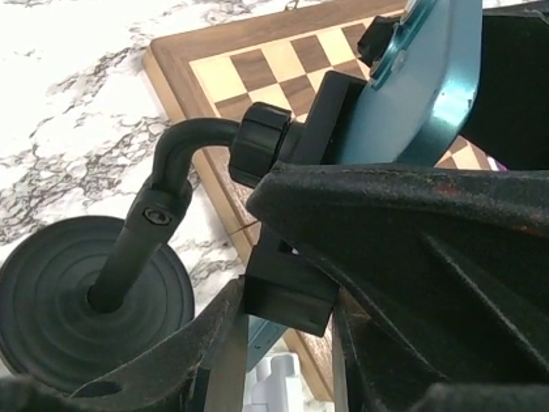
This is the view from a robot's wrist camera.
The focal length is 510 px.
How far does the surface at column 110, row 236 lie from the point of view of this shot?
The depth is 32.3 cm.
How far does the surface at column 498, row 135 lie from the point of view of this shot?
The depth is 15.9 cm.
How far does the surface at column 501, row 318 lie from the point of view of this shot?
The depth is 9.3 cm.
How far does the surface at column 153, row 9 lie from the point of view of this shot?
The depth is 39.6 cm.
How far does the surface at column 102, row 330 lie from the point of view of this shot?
The depth is 30.3 cm.
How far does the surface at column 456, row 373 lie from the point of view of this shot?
The depth is 10.6 cm.
